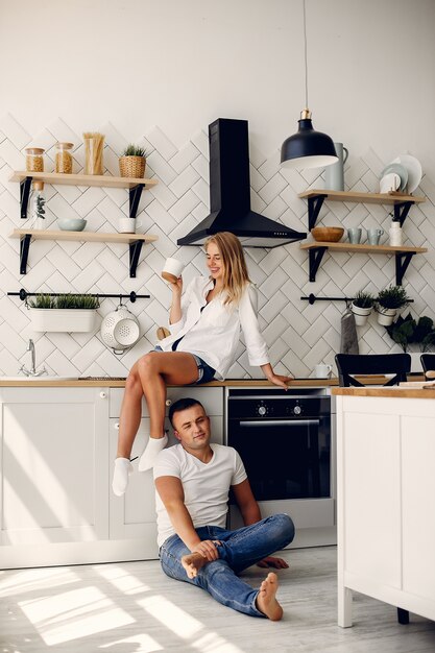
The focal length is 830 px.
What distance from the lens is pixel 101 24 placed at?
179 inches

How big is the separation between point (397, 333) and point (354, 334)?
283 millimetres

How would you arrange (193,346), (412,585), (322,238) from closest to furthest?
(412,585)
(193,346)
(322,238)

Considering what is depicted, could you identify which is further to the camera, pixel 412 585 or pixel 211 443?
pixel 211 443

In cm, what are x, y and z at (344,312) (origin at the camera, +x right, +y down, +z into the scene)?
(76, -8, 495)

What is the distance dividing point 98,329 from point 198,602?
180 centimetres

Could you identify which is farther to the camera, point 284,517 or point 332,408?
point 332,408

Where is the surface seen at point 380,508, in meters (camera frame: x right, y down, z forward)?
(0.51, 0.57, 2.59)

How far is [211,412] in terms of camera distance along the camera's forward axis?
4.00m

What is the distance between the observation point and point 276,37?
4914 mm

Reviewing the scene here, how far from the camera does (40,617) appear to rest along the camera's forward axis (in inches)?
114

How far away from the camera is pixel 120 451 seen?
12.3 ft

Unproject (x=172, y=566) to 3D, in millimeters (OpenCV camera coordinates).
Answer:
(-183, 982, 3387)

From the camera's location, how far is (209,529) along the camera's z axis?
354 cm

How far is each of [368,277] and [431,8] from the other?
1822 mm

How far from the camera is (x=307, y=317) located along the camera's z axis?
4.86 m

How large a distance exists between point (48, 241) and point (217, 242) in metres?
0.96

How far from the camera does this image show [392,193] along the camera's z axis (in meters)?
4.91

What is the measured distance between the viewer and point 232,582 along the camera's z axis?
118 inches

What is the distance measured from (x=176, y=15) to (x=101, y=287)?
63.9 inches

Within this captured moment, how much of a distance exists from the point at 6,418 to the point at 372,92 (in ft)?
9.93

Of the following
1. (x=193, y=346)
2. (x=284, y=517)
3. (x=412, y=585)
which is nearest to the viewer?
(x=412, y=585)

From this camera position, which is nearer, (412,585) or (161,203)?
(412,585)
